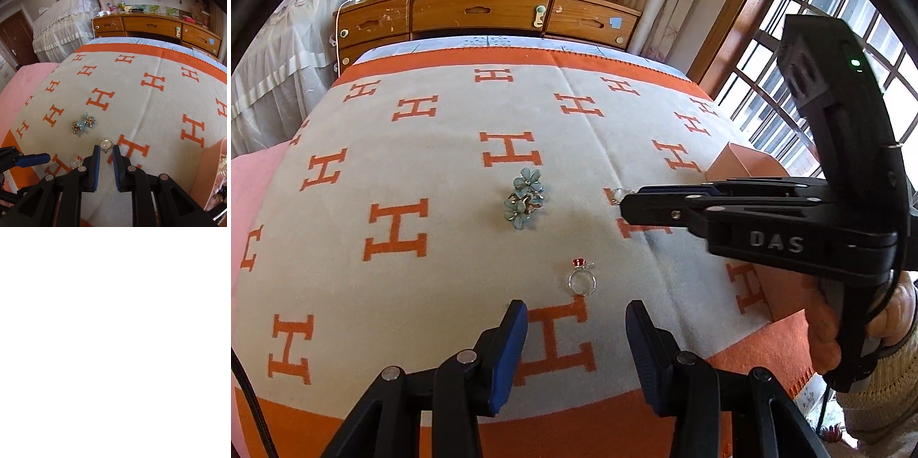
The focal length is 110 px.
> I'd like to know which is nearer the camera: the blanket at <140, 108> or the spot at <104, 140>.
[A] the blanket at <140, 108>
[B] the spot at <104, 140>
[B]
> Report the depth value at the spot at <133, 108>.
[A] 9.4 cm
[B] 17.1 cm
[B]
> checking depth order, the spot at <133, 147> or the spot at <29, 66> nearer the camera?
[A] the spot at <29, 66>
[B] the spot at <133, 147>
[B]
> Estimate the camera's range to the spot at <110, 163>.
[A] 20.2 cm
[B] 13.2 cm
[B]
> Could you tell me how far apart the spot at <29, 66> and the blanket at <140, 108> really are?
[A] 142.7 cm
[B] 75.1 cm
[A]
> What's the distance to the spot at <55, 61> from the camera position?
[A] 574.7 cm
[B] 1169.3 cm
[C] 282.5 cm
[D] 138.8 cm
[D]
